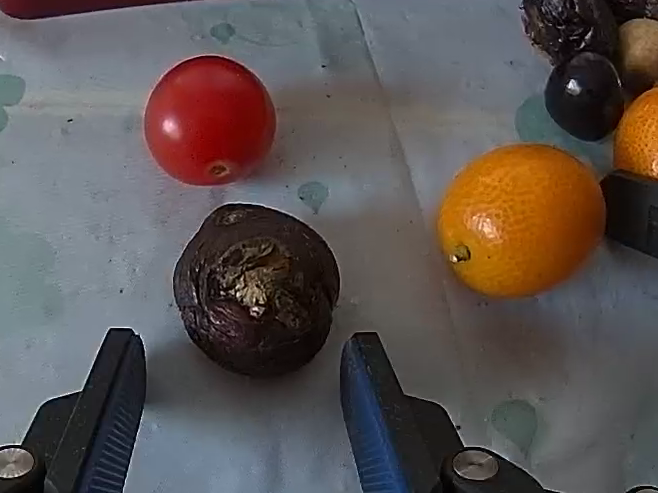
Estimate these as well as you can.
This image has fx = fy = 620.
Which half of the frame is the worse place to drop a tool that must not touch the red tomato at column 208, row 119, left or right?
left
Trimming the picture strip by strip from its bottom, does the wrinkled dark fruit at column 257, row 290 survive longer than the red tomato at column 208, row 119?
no
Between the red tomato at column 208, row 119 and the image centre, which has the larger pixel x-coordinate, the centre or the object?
the centre
